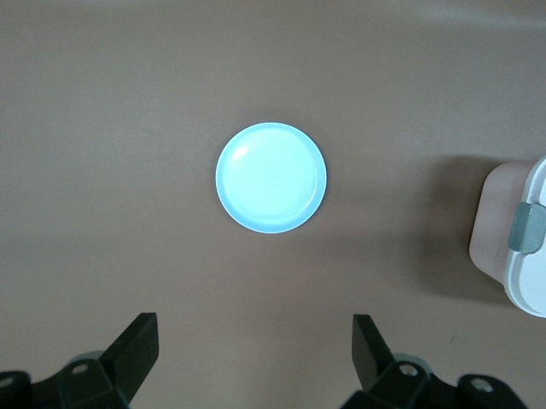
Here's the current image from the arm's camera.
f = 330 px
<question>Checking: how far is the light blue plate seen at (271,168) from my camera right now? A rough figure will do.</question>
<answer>22 inches.</answer>
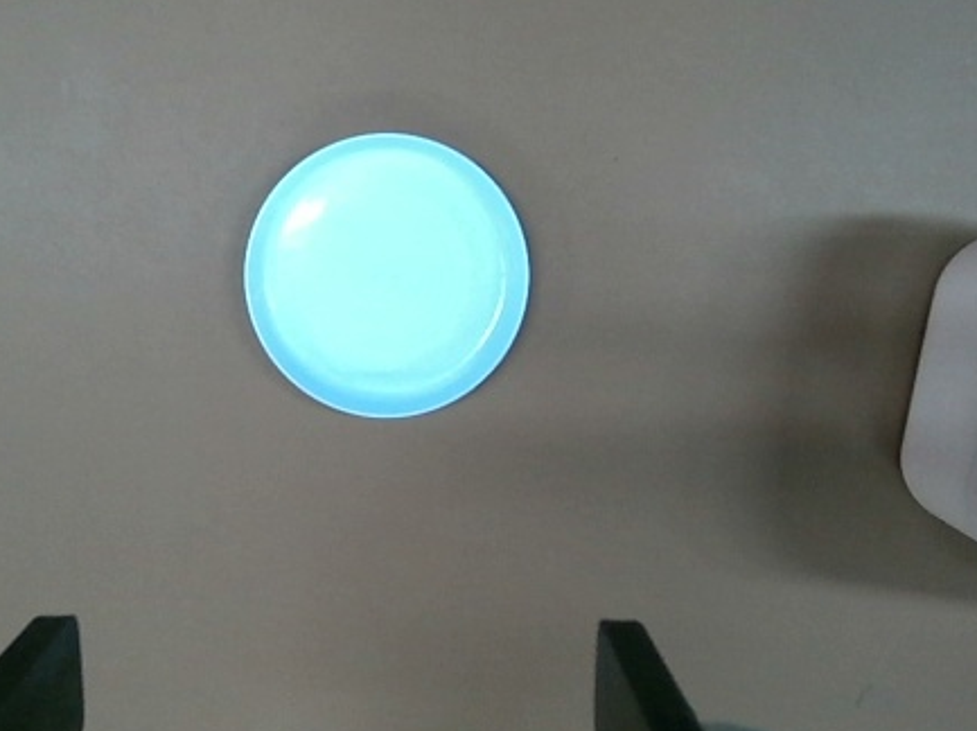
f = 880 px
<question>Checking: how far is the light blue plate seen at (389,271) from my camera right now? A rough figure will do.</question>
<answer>23 inches.</answer>
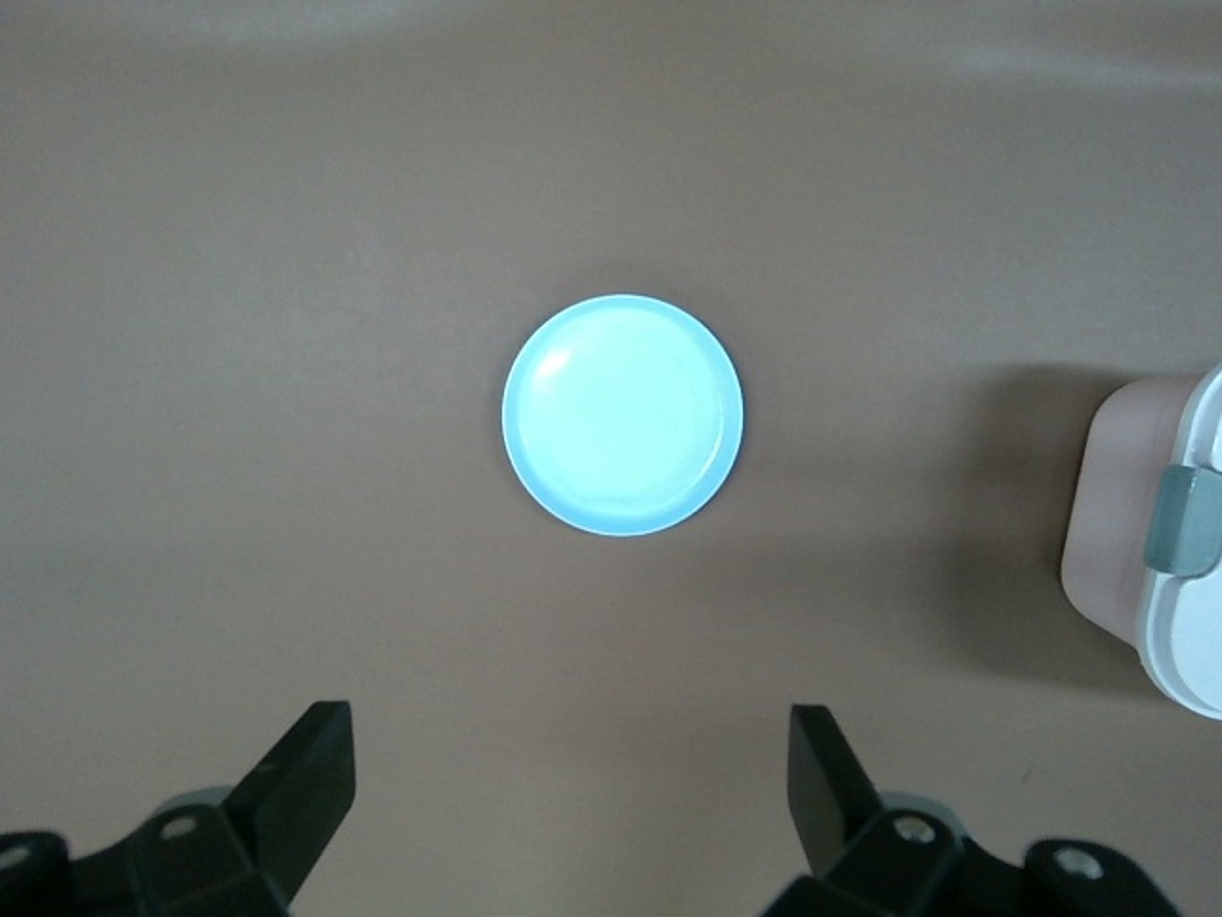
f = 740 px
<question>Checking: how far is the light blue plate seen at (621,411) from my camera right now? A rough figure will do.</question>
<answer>23 inches.</answer>
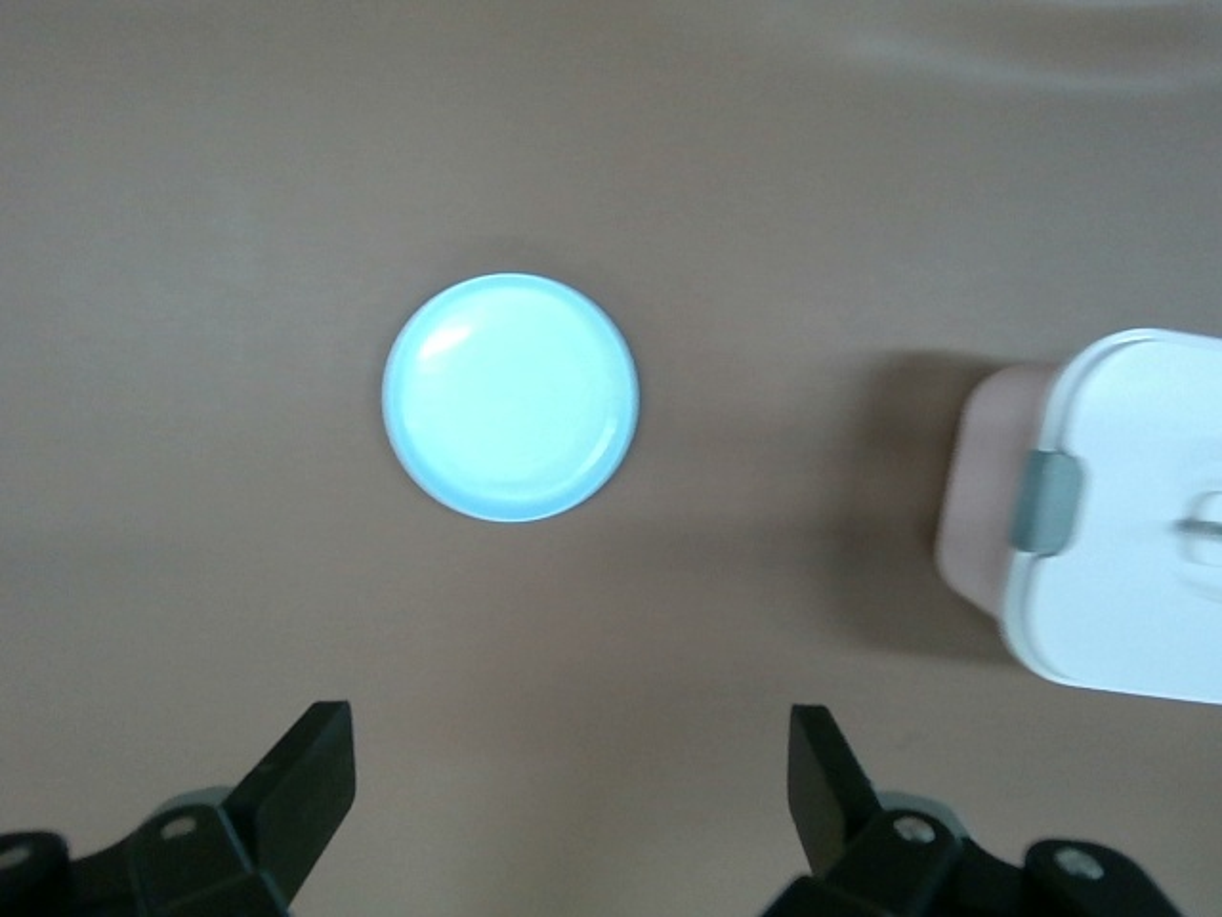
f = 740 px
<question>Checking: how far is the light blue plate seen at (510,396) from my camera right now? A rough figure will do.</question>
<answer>22 inches.</answer>
